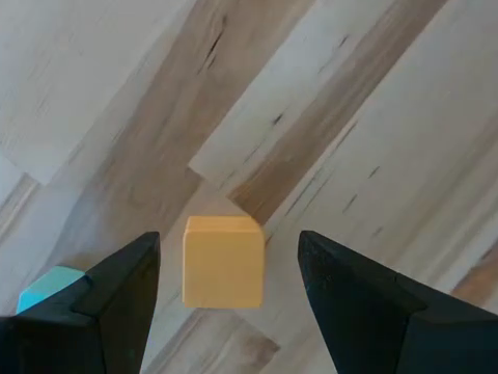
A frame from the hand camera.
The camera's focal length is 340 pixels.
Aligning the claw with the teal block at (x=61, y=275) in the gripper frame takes 0.072 m left and 0.030 m down.
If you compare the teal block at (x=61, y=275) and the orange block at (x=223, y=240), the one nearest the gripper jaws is the orange block.
